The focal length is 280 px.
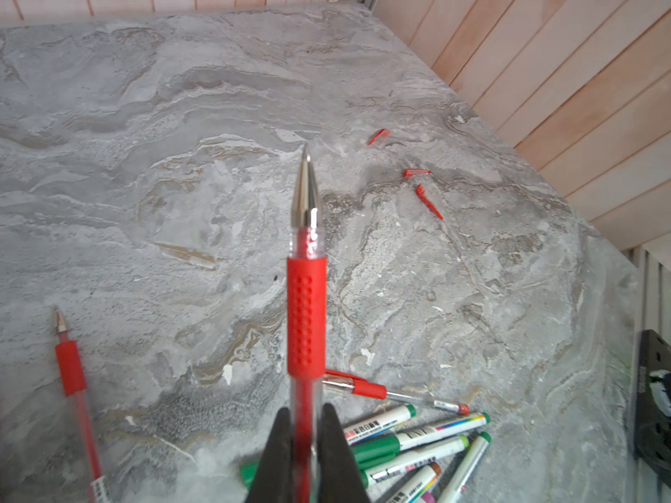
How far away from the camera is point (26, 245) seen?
171 millimetres

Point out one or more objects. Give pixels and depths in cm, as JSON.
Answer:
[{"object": "red grip", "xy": [304, 305], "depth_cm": 7.3}]

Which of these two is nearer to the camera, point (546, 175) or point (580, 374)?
point (580, 374)

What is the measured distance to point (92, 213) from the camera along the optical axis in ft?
0.651

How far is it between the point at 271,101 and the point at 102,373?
0.309m

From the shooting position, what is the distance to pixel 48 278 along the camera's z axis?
16.9cm

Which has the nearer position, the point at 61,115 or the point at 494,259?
the point at 61,115

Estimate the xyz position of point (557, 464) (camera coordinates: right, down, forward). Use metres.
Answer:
(0.201, 0.183, 0.278)

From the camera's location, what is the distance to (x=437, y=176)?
412 millimetres

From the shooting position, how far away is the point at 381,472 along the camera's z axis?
0.202m

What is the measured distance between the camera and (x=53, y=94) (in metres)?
0.226

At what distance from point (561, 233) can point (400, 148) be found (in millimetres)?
291

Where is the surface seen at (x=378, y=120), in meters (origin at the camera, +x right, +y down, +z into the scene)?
(0.059, -0.175, 0.416)

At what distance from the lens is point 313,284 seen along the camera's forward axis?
73 millimetres

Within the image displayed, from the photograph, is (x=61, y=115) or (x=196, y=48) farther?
(x=196, y=48)

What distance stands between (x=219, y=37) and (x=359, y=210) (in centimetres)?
28.1

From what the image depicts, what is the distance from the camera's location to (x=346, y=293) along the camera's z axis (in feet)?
0.864

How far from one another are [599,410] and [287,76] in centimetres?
51.7
